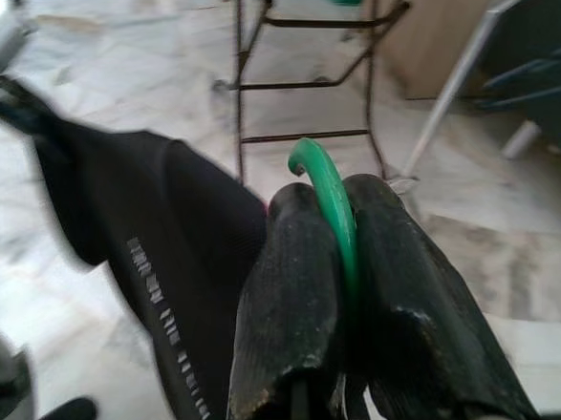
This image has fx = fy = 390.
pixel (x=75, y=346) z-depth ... 844 mm.
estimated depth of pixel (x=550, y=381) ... 918 mm.
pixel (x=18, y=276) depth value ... 911 mm.
